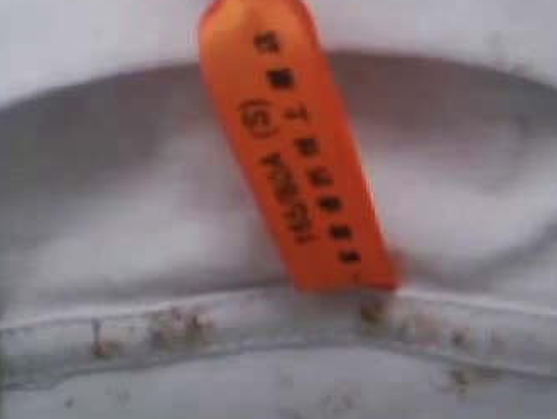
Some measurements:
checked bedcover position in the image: No checked bedcover in view.
distant one of the orange tag at (292, 141), the point at (80, 217): The point at (80, 217).
the point at (58, 382) depth value: 5.2 inches.
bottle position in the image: Not found.
the point at (269, 259) depth estimate: 4.8 inches.
